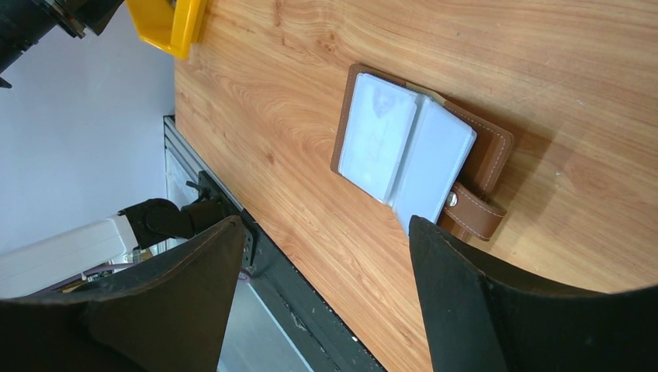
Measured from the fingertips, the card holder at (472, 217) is 12 cm away.
